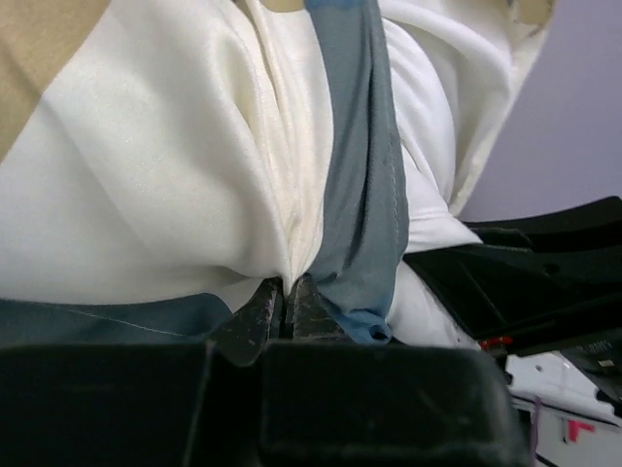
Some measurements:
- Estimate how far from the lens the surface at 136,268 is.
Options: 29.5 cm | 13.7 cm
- 13.7 cm
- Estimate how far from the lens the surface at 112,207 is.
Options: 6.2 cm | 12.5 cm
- 12.5 cm
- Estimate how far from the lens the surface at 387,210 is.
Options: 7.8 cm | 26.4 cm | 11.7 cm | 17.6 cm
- 17.6 cm
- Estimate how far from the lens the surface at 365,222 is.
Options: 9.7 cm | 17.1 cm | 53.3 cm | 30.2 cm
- 17.1 cm
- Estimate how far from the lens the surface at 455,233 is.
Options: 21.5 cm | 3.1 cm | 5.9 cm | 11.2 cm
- 21.5 cm
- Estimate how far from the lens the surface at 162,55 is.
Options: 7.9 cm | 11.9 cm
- 11.9 cm
